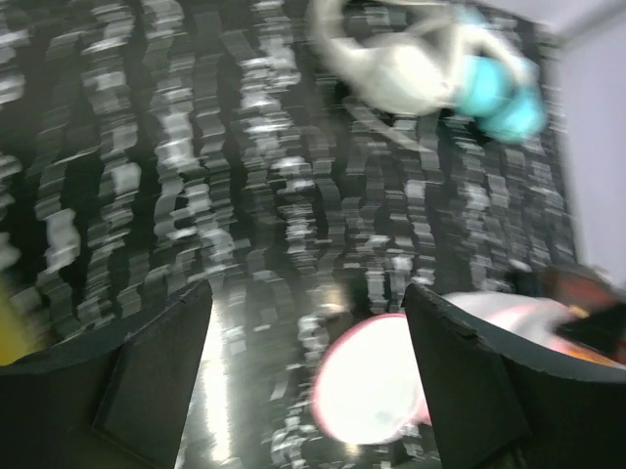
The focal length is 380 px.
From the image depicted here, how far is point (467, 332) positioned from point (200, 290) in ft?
0.285

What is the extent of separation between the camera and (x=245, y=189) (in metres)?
0.433

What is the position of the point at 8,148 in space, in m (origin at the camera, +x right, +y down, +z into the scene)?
(-0.276, -0.081, 0.340)

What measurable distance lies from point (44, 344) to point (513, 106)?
64.6 cm

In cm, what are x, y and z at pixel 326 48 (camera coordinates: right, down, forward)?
(1.5, -23.8, 47.6)

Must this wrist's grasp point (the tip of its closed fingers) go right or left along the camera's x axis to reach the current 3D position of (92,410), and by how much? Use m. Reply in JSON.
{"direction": "left", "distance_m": 0.039}

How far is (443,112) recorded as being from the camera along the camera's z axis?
589mm

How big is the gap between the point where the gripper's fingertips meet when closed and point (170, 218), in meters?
0.288

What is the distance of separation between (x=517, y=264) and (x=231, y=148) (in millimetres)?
488

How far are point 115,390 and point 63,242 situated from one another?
0.332m

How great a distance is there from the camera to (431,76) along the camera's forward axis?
45.8 cm

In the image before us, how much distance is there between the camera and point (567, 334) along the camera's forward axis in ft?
1.407

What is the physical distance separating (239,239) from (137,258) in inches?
4.12

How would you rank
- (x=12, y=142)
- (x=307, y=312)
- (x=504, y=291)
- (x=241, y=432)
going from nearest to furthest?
1. (x=12, y=142)
2. (x=241, y=432)
3. (x=307, y=312)
4. (x=504, y=291)

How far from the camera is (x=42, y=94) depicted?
0.357 meters

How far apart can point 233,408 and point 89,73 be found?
371 millimetres

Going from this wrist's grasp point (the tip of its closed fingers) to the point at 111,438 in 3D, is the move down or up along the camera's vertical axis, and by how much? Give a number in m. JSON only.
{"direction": "down", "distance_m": 0.022}

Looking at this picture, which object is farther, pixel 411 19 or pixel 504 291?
pixel 504 291

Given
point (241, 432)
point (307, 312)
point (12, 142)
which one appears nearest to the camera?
point (12, 142)

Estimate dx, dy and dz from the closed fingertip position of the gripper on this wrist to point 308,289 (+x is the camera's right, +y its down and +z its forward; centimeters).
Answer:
(-0.5, 4.1, 30.1)

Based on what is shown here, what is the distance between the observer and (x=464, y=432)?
9.4cm

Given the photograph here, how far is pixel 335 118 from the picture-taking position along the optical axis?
49.9 cm

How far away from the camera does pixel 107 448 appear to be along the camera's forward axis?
0.077 metres

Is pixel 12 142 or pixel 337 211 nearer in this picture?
pixel 12 142

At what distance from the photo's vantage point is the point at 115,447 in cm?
7.9

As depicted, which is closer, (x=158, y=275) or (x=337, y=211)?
(x=158, y=275)

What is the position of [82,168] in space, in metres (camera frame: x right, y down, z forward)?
(-0.223, -0.067, 0.363)
